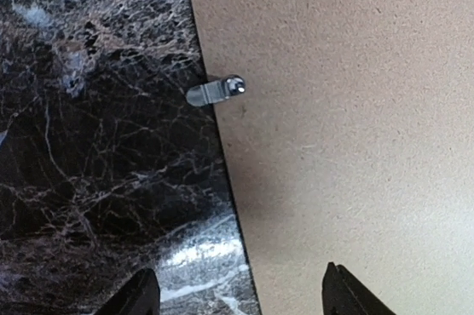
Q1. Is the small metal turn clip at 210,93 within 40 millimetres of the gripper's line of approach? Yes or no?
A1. No

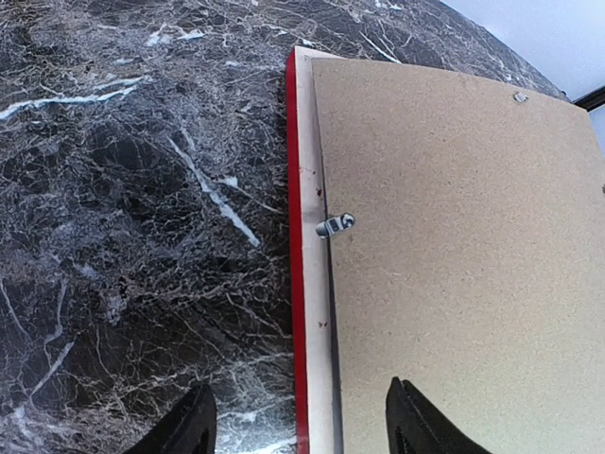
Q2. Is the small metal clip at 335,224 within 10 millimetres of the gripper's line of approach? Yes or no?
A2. No

